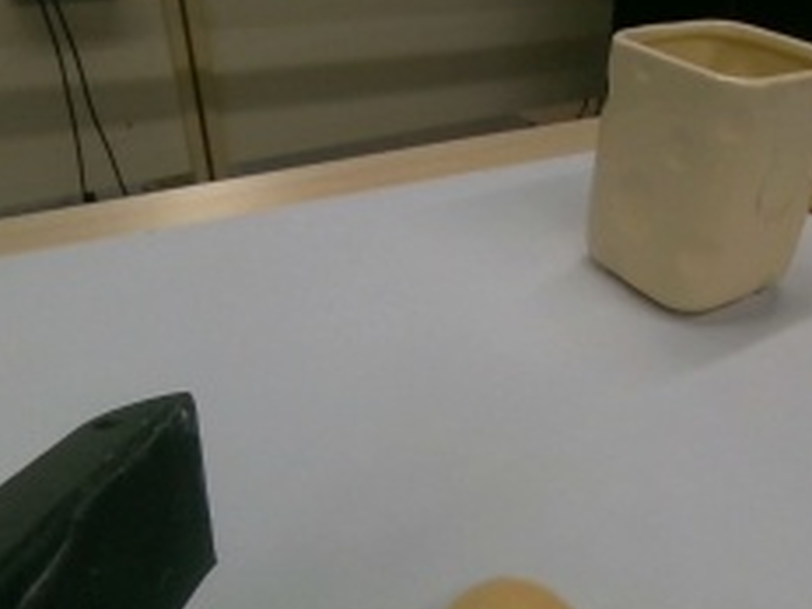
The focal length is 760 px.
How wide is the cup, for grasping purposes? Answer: ~9.6 cm
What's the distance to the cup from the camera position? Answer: ~28.6 cm
